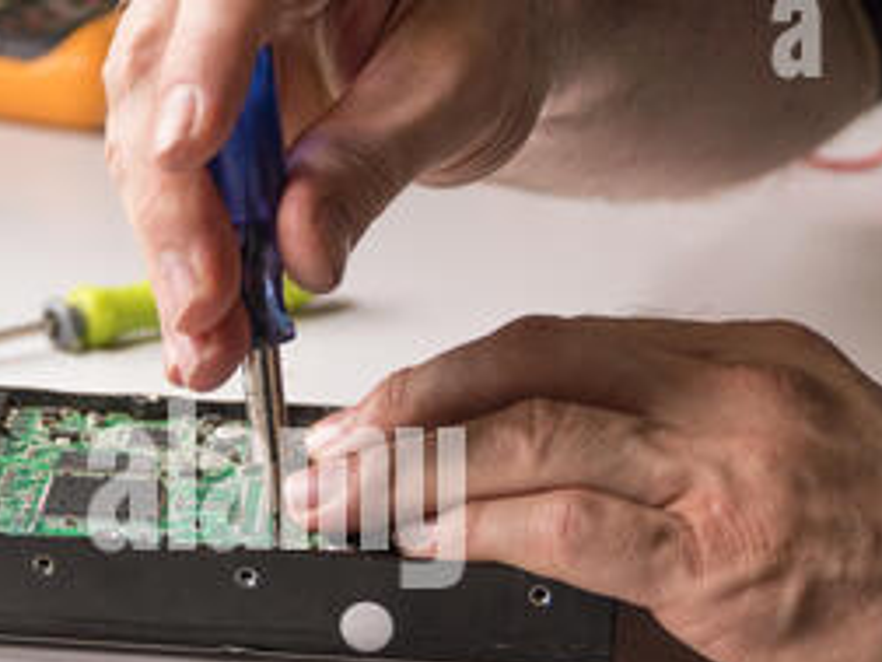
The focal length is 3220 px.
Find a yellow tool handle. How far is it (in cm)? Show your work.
Pixel: (120, 313)
Opposite edges: (50, 316), (309, 295)
Size in the image = √((309 - 50)² + (316 - 295)²) = 260 px
Real size ≈ 6.8 cm
Distance from the camera = focal length × real size / size in the image = 3220 × 6.8 / 260 = 84.2 cm
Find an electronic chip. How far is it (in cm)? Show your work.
Pixel: (110, 506)
Opposite edges: (47, 495), (159, 499)
Size in the image = √((159 - 47)² + (499 - 495)²) = 112 px
Real size ≈ 2.4 cm
Distance from the camera = focal length × real size / size in the image = 3220 × 2.4 / 112 = 69.0 cm
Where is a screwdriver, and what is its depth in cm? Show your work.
Pixel: (260, 267)
Opposite edges: (260, 50), (274, 541)
Size in the image = √((274 - 260)² + (541 - 50)²) = 491 px
Real size ≈ 9.9 cm
Distance from the camera = focal length × real size / size in the image = 3220 × 9.9 / 491 = 64.9 cm
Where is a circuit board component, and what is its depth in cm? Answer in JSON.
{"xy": [124, 481], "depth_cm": 70.0}
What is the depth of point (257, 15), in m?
0.638
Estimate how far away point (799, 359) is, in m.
0.713
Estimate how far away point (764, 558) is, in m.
0.673
